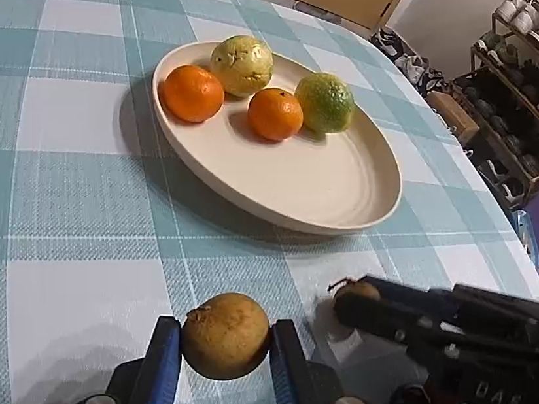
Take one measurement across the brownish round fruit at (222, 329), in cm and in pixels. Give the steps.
Actual size ≈ 2.6 cm
Opposite edges: (207, 300), (245, 375)
Size in pixels = √((245 - 207)² + (375 - 300)²) = 84 px
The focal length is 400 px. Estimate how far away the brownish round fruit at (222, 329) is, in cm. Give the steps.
Distance from the camera = focal length · actual size / size in pixels = 400 · 2.6 / 84 = 12.4 cm
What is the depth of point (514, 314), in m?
0.182
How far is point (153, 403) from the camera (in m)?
0.084
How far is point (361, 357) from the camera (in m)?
0.210
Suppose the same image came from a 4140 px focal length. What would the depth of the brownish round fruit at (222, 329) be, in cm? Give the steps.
Distance from the camera = focal length · actual size / size in pixels = 4140 · 2.6 / 84 = 128.1 cm
